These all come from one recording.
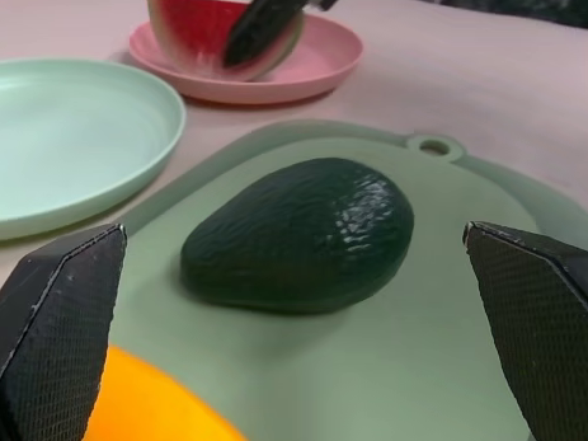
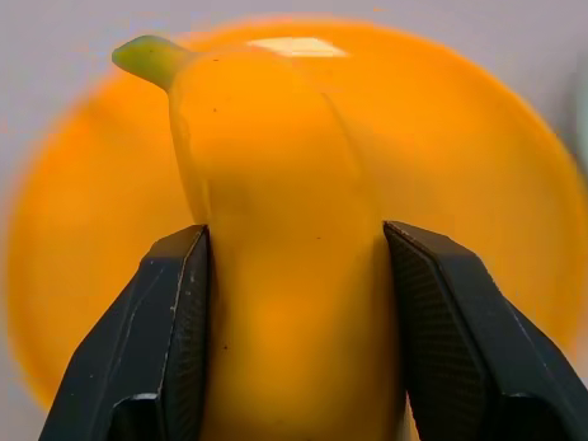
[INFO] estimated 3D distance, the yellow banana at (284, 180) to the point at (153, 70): 0.047 metres.
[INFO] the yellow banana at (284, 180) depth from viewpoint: 0.095 metres.
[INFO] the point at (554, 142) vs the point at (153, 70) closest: The point at (153, 70).
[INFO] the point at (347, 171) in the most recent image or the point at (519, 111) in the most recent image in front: The point at (347, 171) in the most recent image.
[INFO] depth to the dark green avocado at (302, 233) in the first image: 0.181 metres.
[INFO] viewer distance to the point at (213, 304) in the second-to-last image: 0.201 metres.
